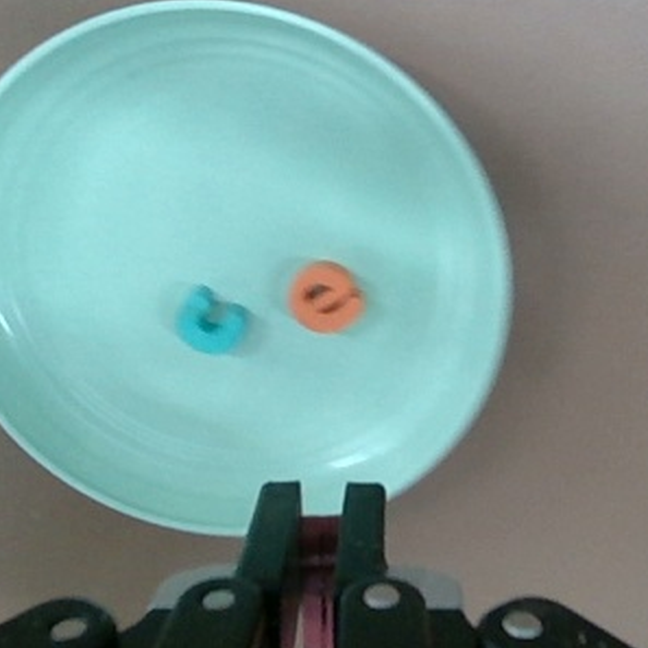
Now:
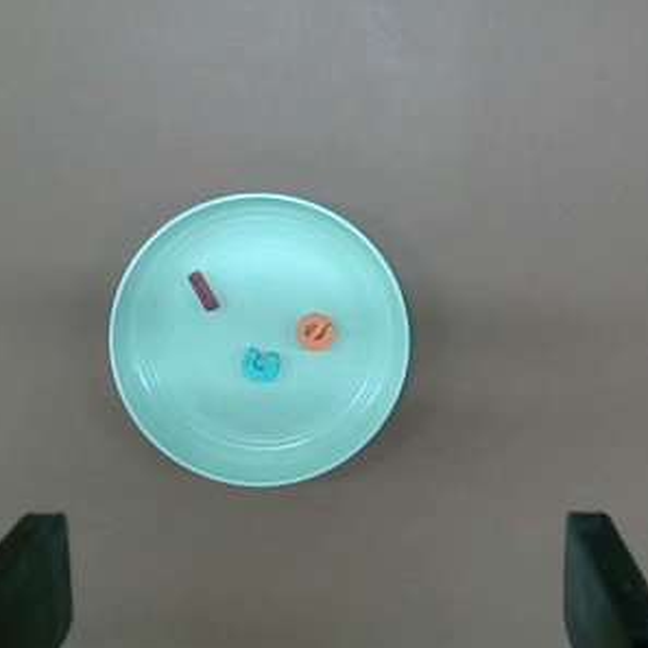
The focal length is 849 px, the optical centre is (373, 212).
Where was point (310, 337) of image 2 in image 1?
[314, 304]
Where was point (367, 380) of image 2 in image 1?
[394, 404]
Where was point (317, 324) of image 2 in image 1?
[331, 286]
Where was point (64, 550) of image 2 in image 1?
on the gripper
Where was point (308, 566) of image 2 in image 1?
hidden
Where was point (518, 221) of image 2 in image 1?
out of view
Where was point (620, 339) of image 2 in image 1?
out of view
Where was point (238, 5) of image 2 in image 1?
out of view
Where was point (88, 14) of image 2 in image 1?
out of view
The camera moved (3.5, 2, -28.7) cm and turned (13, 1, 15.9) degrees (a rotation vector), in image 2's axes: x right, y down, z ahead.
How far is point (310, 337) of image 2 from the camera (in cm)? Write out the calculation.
Match in image 1: (314, 304)
Lens distortion: small
Without the rotation = (314, 304) rotated by (-13, -1, -15.9) degrees = (352, 521)
Parallax in y = 521 - 337 = 184 px
Pixels from centre = 521 - 212 = 309 px
Depth = (focal length · move down - pixels from centre · move ahead) / parallax = (849 · 2 - 309 · (-28.7)) / 184 = (1698 - (-8868.3)) / 184 = 10566.3 / 184 = 57.4 cm
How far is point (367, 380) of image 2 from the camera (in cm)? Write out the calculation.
Match in image 1: (394, 404)
Lens distortion: small
Without the rotation = (394, 404) rotated by (-13, -1, -15.9) degrees = (464, 606)
Parallax in y = 606 - 380 = 226 px
Pixels from centre = 606 - 212 = 394 px
Depth = (focal length · move down - pixels from centre · move ahead) / parallax = (849 · 2 - 394 · (-28.7)) / 226 = (1698 - (-11307.8)) / 226 = 13005.8 / 226 = 57.5 cm
